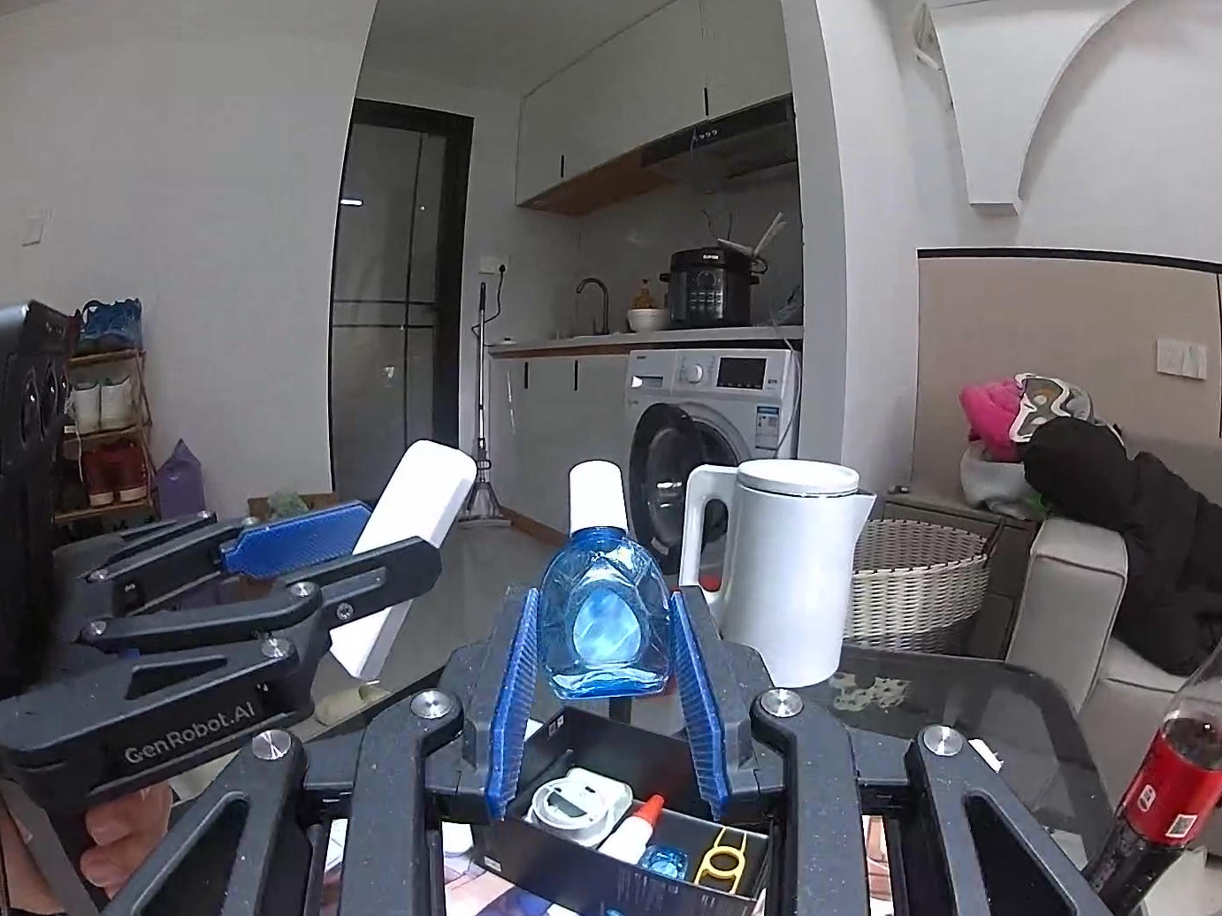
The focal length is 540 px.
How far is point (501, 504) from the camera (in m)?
2.71
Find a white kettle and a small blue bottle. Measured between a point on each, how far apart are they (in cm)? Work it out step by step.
White kettle: at (797, 515), depth ≈ 49.3 cm
Small blue bottle: at (605, 622), depth ≈ 11.1 cm
Difference across the image ≈ 18.4 cm
Depth difference = 49.3 − 11.1 = 38.2 cm
Total distance = √(difference across the image² + depth difference²) = √(18.4² + 38.2²) = 42.4 cm
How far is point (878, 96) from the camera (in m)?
1.21
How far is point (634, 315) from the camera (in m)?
1.82
